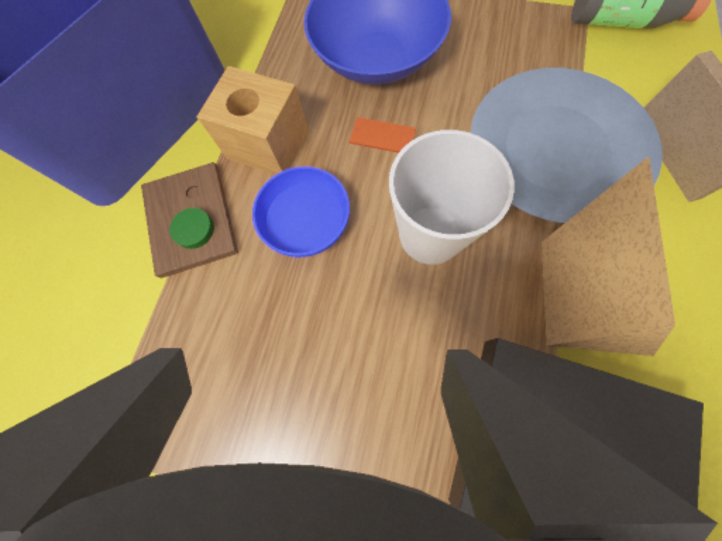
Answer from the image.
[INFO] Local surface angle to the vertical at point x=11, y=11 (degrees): 0
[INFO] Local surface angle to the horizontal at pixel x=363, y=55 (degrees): 0
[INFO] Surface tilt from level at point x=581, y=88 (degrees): 14
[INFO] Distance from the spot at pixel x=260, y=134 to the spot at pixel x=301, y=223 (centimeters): 8.5
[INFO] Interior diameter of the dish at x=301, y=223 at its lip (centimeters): 8.6
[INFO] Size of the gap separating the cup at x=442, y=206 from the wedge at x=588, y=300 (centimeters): 6.0
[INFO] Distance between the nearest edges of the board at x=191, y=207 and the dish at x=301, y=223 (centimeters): 2.7
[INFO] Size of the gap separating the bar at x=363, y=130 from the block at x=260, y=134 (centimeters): 4.7
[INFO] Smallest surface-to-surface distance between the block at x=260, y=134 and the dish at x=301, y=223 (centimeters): 0.8
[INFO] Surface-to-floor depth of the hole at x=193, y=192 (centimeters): 0.3
